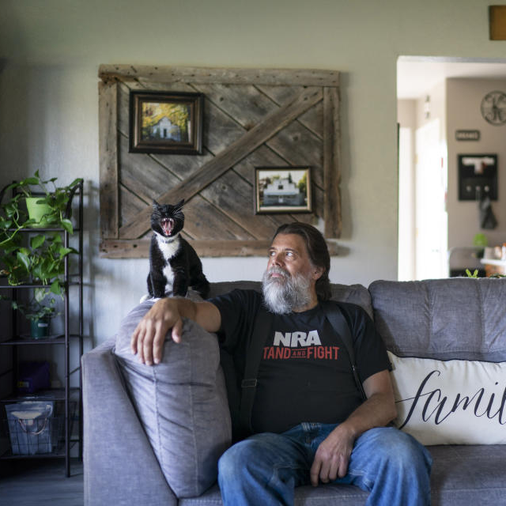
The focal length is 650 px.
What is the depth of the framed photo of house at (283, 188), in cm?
349.8
